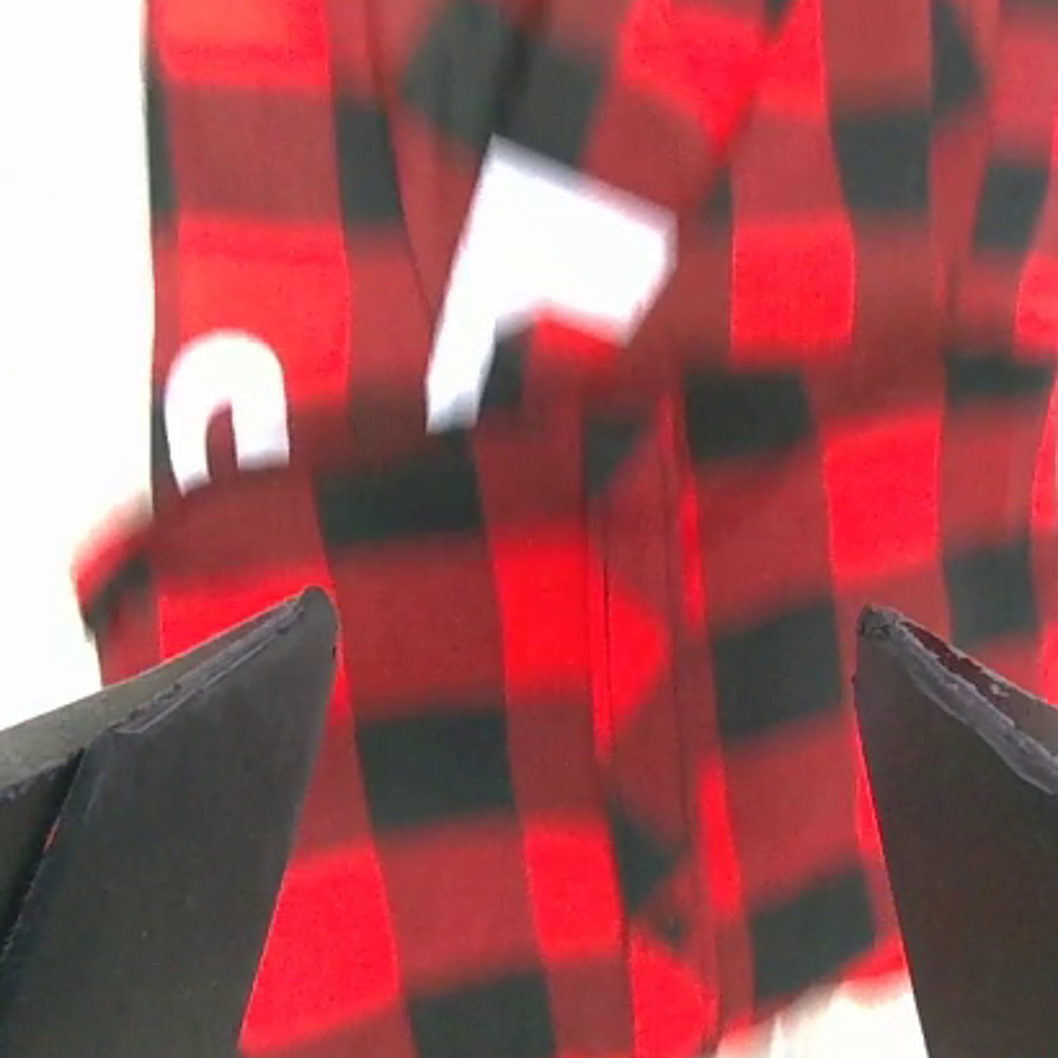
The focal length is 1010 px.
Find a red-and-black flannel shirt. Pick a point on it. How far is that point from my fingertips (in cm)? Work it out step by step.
Where the fingertips would meet: pixel (590, 625), depth ≈ 14.9 cm
Red-and-black flannel shirt: pixel (587, 847), depth ≈ 26.9 cm
Forward = object depth - fingertip depth = 26.9 - 14.9 = 12.0 cm
Right of the fingertips ≈ -0.6 cm
Down from the fingertips ≈ 7.4 cm
Straight-line distance = sqrt(forward^2 + right^2 + down^2) = sqrt(12.0^2 + (-0.6)^2 + 7.4^2) = 14.1 cm
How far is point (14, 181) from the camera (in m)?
0.233
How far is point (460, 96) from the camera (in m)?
0.252
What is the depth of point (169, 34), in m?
0.235
